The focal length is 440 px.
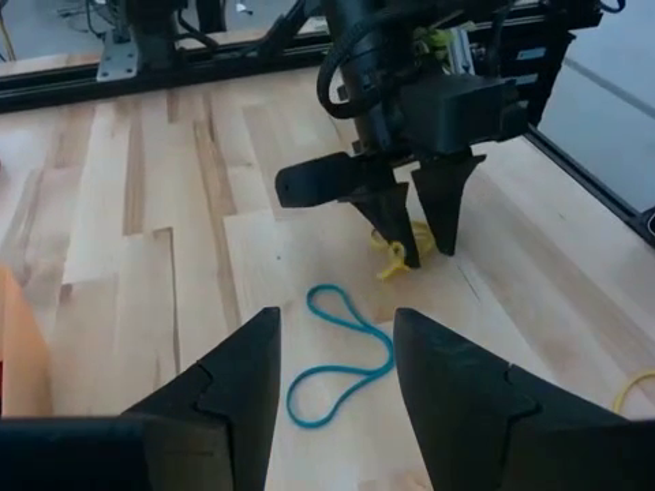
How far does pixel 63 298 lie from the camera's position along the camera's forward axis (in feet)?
1.025

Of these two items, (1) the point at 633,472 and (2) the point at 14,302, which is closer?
(1) the point at 633,472

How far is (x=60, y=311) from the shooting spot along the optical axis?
303mm

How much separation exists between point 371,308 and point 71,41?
332.5 cm

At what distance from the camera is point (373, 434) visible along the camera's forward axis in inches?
9.61

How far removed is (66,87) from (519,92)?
2.175ft

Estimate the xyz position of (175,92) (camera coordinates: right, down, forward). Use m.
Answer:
(-0.193, -0.194, 0.547)

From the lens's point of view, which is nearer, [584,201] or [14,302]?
[14,302]

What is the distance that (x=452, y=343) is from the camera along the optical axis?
85mm

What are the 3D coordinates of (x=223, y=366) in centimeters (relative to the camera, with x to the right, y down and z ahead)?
(-1.7, 2.0, 7.2)

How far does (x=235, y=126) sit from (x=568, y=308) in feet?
1.194

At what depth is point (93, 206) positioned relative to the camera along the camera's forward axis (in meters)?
0.389

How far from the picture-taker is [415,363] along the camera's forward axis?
9.1cm

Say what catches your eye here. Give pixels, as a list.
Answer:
- blue band (335, 367)

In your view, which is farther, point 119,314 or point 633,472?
point 119,314

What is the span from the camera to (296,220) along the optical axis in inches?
14.71

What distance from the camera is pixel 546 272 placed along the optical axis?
0.331 meters

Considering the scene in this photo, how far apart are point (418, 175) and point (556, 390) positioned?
0.916 feet
